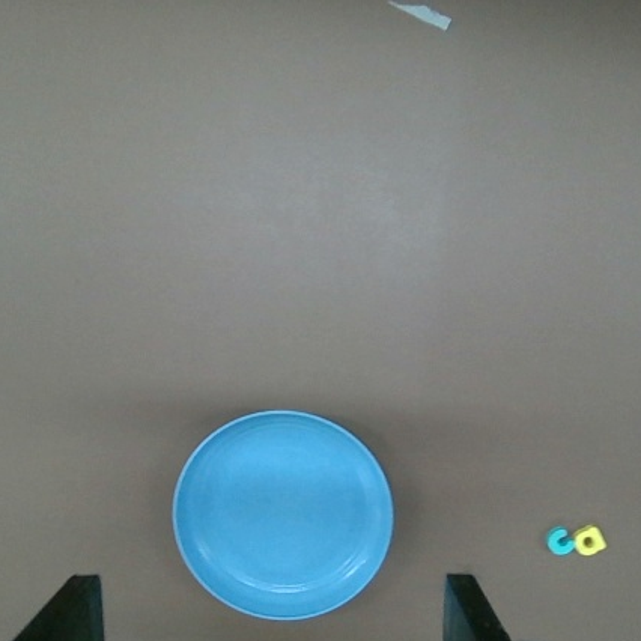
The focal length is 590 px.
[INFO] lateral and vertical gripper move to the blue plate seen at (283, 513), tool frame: left 0.016 m, down 0.107 m
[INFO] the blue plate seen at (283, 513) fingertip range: 0.386 m
